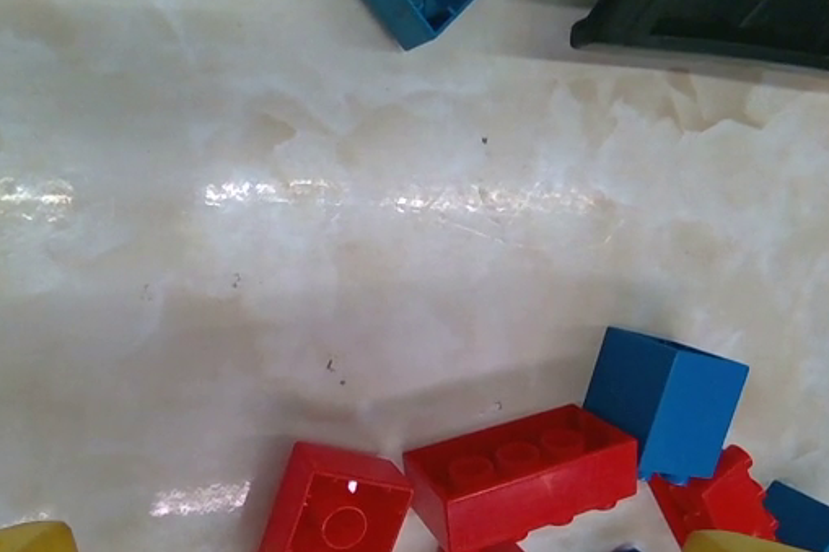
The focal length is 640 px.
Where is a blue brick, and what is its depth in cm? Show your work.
Pixel: (668, 393)
Endpoints: (638, 471), (679, 344)
Size in pixels = √((679 − 638)² + (471 − 344)²) = 133 px
True size ≈ 4.0 cm
Depth = focal length × true size / size in pixels = 640 × 4.0 / 133 = 19.2 cm
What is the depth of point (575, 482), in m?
0.186
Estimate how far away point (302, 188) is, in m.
0.172
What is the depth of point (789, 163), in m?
0.226
